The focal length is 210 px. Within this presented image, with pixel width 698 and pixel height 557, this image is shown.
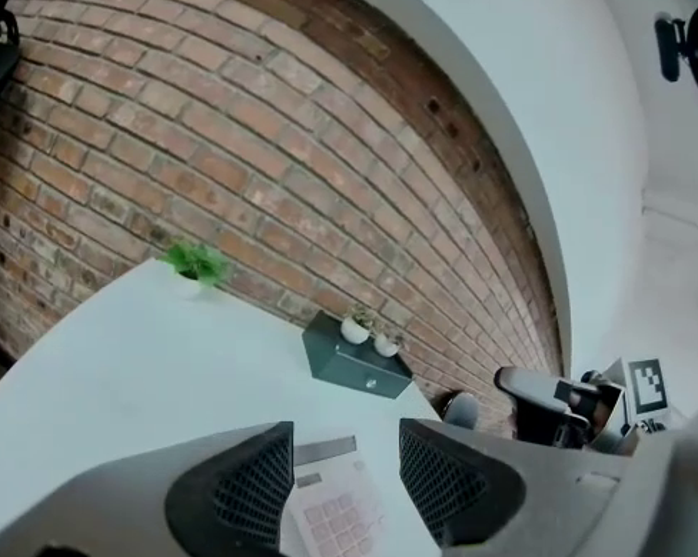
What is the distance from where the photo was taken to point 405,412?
0.453 meters

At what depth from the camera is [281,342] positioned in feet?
1.352

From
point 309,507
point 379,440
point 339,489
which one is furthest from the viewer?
point 379,440

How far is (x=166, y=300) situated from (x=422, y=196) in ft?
1.906

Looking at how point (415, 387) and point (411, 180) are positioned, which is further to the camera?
point (415, 387)

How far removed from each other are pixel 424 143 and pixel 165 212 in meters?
0.586

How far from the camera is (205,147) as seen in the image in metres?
0.350

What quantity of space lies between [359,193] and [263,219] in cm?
21.2

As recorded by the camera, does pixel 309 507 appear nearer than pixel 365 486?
Yes

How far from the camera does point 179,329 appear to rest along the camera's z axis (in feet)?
0.869

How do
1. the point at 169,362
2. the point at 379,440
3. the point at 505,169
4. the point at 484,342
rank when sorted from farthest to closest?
the point at 484,342
the point at 505,169
the point at 379,440
the point at 169,362

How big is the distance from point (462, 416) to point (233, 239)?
3.825ft

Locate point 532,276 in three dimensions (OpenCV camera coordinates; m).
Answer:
(0.788, -0.034, 0.771)

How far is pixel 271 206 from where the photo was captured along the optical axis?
16.82 inches

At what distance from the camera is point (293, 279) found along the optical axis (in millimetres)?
491

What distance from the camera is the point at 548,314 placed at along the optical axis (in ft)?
3.107

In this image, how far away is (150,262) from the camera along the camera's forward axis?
0.340 m

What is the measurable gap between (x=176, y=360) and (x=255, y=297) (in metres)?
0.265

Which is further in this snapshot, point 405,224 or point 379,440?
point 405,224

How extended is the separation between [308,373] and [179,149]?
1.658 feet

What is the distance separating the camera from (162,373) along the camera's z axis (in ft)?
0.620

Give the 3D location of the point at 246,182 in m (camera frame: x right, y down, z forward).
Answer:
(-0.200, -0.196, 0.397)

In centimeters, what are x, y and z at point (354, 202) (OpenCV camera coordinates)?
(1.1, -17.1, 47.6)
